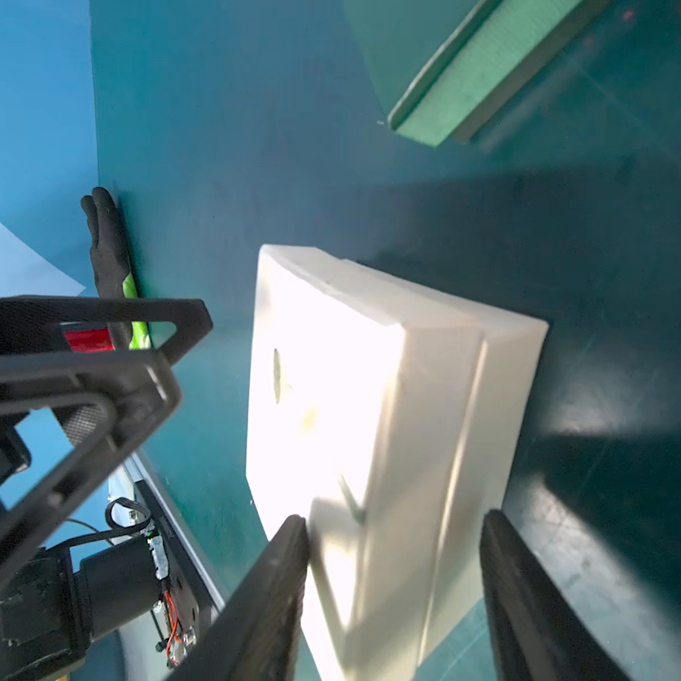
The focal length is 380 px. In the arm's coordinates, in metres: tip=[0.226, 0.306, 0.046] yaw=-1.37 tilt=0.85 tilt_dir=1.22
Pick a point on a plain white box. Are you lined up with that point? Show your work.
Plain white box: at (392, 370)
Going straight down, the gripper lands at: (387, 546)
Offset right in the image ~ 0.017 m
Offset up in the image ~ 0.045 m
Image right, in the arm's axes = (cos(yaw), sin(yaw)) = (cos(-1.37), sin(-1.37)) = (0.199, -0.980)
Image up, in the arm's axes = (-sin(yaw), cos(yaw)) = (0.980, 0.199)
Move = offset right * image right + offset up * image up = 0.017 * (0.199, -0.980) + 0.045 * (0.980, 0.199) = (0.047, -0.008) m
New position = tip + move = (0.226, 0.306) + (0.047, -0.008) = (0.273, 0.298) m
Length of the move = sqrt(0.047**2 + (-0.008)**2) = 0.048 m
Lined up (within 0.02 m)? 0.048 >= 0.02, so no
